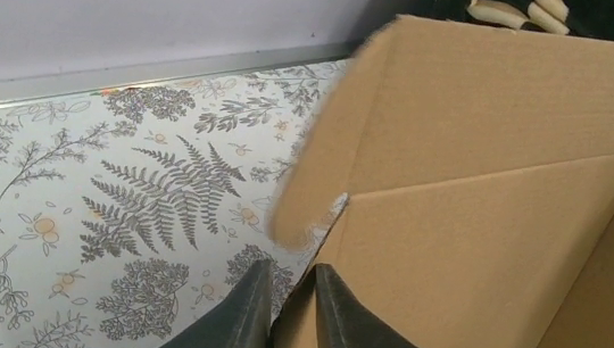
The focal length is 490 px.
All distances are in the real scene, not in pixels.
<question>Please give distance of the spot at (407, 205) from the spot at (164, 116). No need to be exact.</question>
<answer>13 in</answer>
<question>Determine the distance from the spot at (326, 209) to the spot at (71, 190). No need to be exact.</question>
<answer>11 in</answer>
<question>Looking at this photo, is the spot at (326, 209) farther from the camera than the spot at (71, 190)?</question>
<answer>no</answer>
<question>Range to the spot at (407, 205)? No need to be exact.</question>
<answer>7 in</answer>
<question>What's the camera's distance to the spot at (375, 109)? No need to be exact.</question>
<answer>5 in</answer>
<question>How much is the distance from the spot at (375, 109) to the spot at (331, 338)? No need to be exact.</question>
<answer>3 in</answer>
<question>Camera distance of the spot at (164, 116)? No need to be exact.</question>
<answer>17 in</answer>
